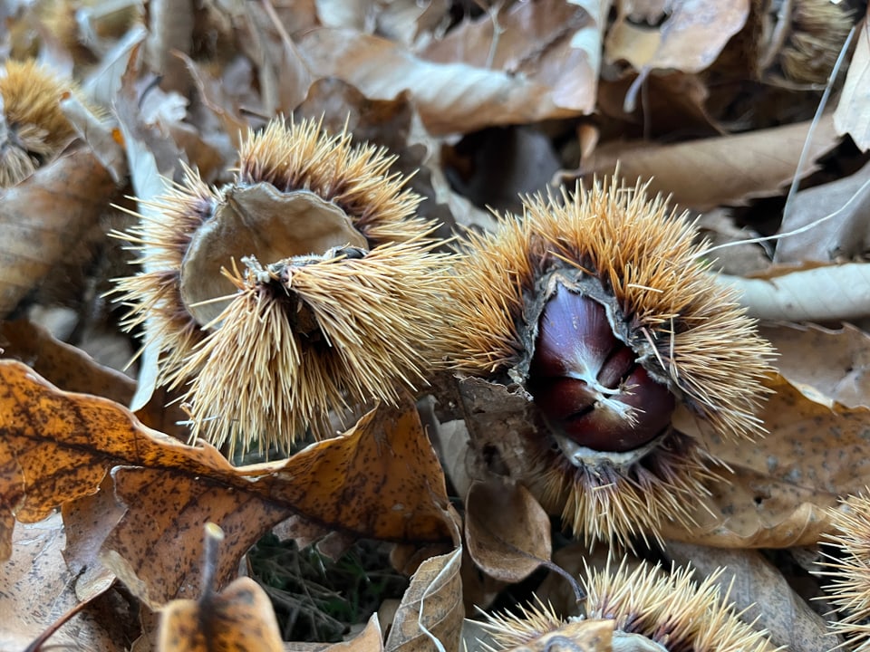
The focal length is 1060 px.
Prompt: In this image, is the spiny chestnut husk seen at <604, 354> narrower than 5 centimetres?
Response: no

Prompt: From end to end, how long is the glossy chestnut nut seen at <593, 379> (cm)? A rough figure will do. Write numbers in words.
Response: three centimetres

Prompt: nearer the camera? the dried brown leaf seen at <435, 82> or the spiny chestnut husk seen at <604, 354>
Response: the spiny chestnut husk

